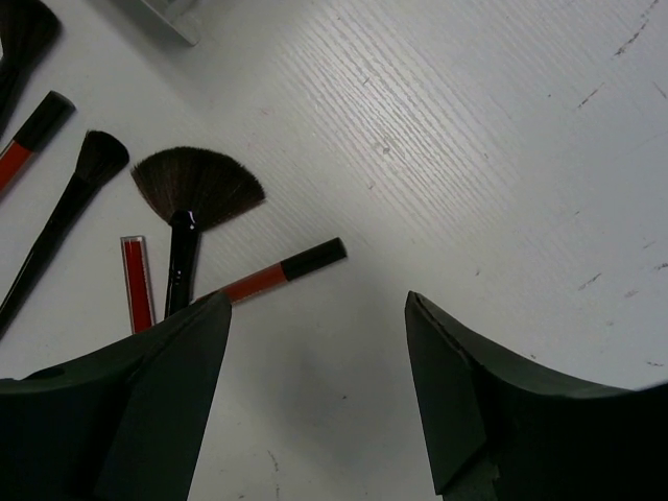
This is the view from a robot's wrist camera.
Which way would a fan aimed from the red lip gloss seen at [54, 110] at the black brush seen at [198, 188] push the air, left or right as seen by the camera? right
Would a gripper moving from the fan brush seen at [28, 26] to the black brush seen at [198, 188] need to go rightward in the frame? yes
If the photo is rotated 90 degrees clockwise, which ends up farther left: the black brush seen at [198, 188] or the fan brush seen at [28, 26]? the black brush
